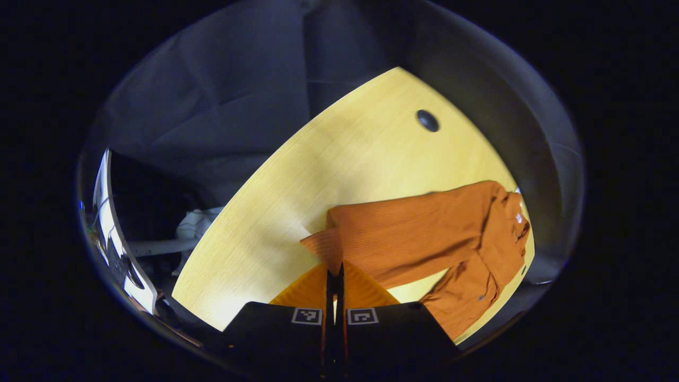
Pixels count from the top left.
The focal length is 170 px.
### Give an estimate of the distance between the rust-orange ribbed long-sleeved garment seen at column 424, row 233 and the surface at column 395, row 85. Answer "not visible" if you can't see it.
Straight line: 298 mm.

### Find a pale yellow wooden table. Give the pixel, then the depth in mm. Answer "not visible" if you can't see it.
column 329, row 175, 196 mm

